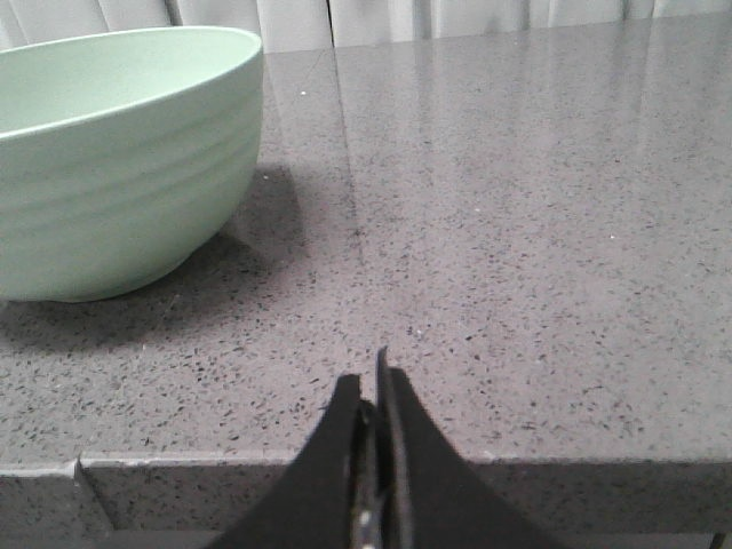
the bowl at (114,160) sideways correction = Left: 9.1cm.
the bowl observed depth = 20.0cm.
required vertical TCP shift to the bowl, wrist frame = Up: 3.4cm.
